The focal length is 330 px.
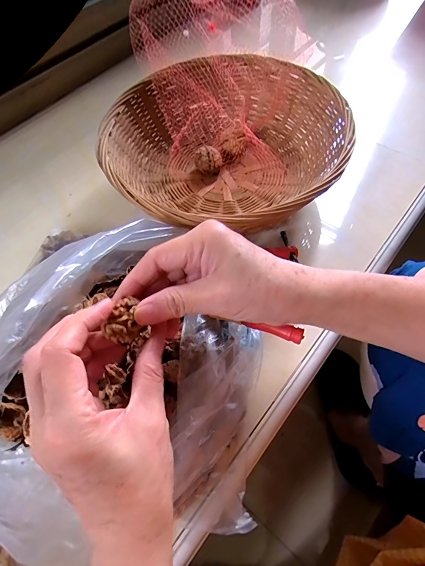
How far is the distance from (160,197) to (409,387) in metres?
0.34

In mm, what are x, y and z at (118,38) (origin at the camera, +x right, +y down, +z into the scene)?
(-140, -366, 488)

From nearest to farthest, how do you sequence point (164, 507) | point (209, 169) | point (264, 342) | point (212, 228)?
1. point (164, 507)
2. point (212, 228)
3. point (264, 342)
4. point (209, 169)

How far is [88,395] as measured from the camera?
0.554ft

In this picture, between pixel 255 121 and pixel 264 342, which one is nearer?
pixel 264 342

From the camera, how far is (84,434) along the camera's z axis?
158 mm

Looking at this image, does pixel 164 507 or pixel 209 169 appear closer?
pixel 164 507

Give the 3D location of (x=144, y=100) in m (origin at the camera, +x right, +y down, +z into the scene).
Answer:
(-0.085, -0.229, 0.407)

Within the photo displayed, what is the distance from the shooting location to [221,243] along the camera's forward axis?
20.5cm

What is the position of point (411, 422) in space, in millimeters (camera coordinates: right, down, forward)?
(206, 144, 338)

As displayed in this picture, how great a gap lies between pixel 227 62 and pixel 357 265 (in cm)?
29.7

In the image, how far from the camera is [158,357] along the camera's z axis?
21.0 centimetres

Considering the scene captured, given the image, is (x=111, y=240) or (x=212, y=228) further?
(x=111, y=240)

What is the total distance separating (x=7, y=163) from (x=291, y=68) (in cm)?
40.3

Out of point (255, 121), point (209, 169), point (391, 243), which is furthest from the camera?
point (255, 121)

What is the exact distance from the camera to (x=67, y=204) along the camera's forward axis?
41.1 centimetres

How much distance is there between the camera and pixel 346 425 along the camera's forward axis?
0.64m

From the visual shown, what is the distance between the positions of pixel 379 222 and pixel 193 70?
0.956 ft

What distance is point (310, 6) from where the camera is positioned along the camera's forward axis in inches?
29.14

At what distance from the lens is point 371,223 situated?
37.2cm

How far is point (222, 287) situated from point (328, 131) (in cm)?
28.2

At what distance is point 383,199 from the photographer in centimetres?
38.8

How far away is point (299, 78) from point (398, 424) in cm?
41.3
